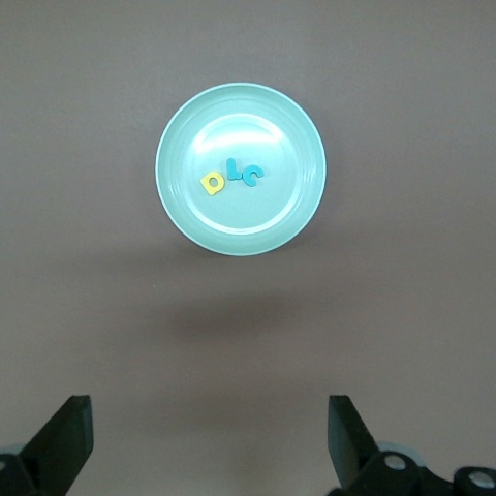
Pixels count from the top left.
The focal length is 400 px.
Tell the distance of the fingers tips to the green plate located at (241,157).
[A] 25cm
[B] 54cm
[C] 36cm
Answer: C
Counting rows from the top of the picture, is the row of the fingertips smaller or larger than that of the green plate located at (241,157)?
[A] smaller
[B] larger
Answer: B
